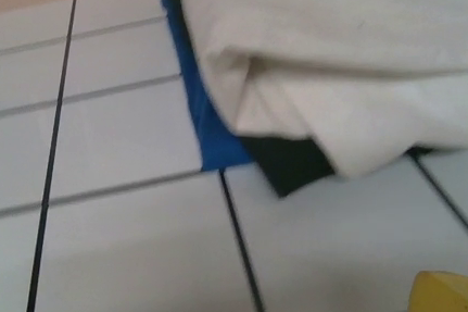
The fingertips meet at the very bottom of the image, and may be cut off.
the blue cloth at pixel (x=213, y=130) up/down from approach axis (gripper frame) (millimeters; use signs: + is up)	-30
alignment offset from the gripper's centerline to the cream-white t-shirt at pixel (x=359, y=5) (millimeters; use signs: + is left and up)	[-78, 40]
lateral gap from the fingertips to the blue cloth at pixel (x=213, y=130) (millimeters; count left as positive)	-13
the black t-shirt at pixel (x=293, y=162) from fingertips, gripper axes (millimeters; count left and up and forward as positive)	[-48, -27, 108]
